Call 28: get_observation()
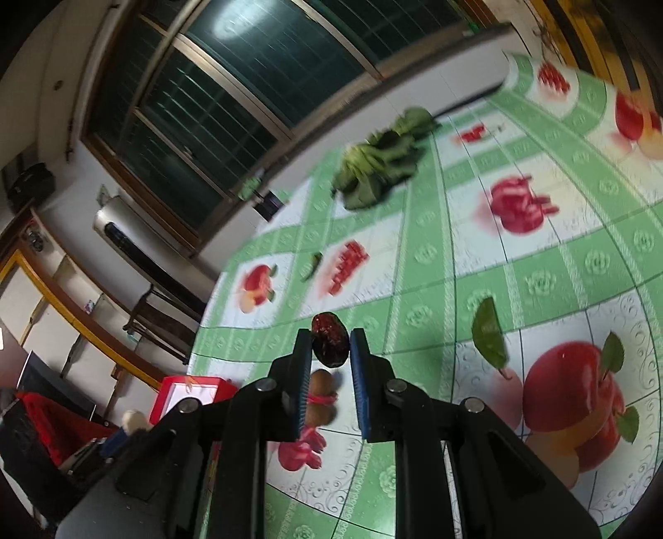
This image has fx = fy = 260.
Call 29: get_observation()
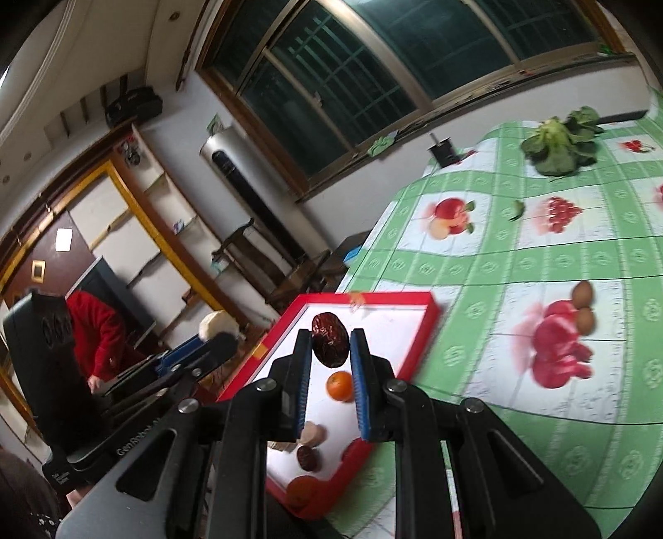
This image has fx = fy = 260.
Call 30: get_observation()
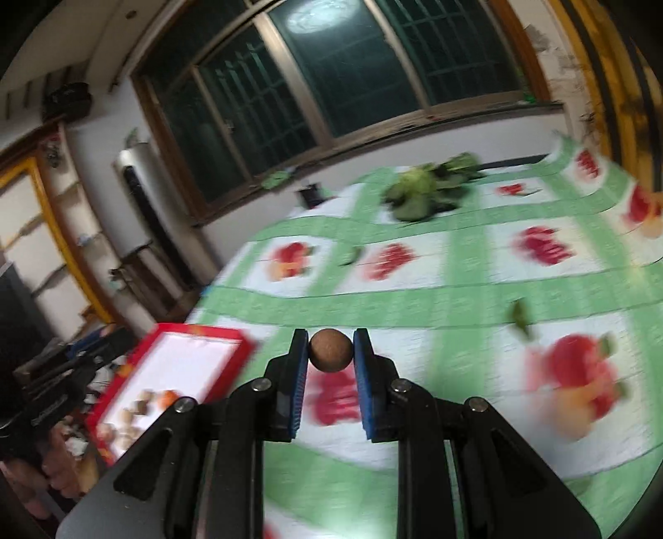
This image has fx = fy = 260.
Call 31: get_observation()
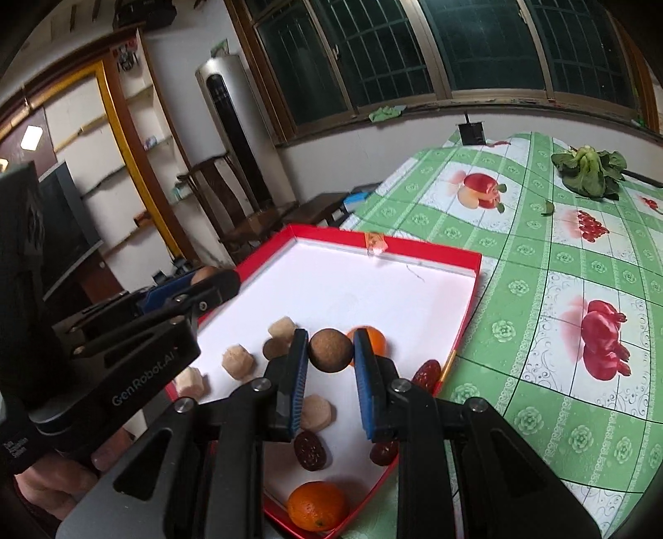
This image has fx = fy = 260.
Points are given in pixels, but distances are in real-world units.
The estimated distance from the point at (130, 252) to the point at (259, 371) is 186.8 cm.
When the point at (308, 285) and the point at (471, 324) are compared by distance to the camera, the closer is the point at (471, 324).
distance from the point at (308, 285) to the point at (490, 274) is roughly 19.8 cm
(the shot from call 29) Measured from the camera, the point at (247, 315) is 208.1 cm away.
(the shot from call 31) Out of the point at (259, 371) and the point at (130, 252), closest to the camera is the point at (259, 371).
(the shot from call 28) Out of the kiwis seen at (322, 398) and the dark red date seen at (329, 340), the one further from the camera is the kiwis.
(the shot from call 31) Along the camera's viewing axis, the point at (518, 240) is 24.4 cm out.
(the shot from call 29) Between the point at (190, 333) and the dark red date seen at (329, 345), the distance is 205.4 cm.
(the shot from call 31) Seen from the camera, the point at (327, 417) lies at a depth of 15.0 cm.
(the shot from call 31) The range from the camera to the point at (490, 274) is 22.2 cm.
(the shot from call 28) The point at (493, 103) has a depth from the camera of 32.2 cm.
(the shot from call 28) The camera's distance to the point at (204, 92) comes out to 120.5 cm.
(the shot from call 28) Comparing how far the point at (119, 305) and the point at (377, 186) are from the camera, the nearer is the point at (377, 186).
